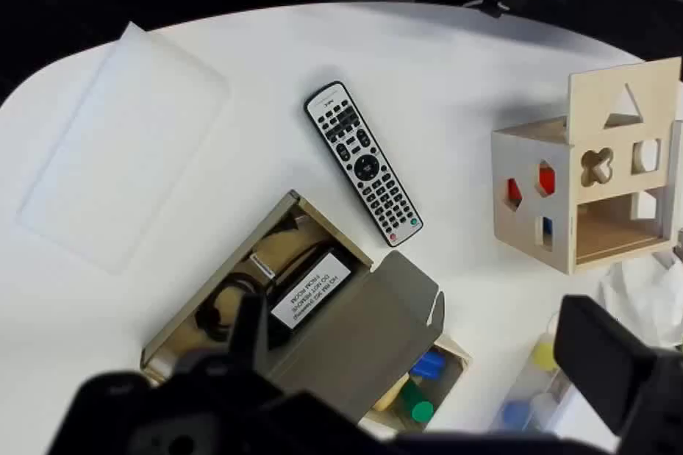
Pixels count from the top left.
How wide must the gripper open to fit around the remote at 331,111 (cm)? The remote at 331,111 is roughly 4.9 cm across.
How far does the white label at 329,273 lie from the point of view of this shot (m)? Measured from the camera, the white label at 329,273 is 0.620 m away.
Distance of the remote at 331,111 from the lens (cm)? The remote at 331,111 has a depth from the camera of 58.0 cm.
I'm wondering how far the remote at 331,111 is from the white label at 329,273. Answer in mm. Measured point to point, the white label at 329,273 and the remote at 331,111 are 180 mm apart.
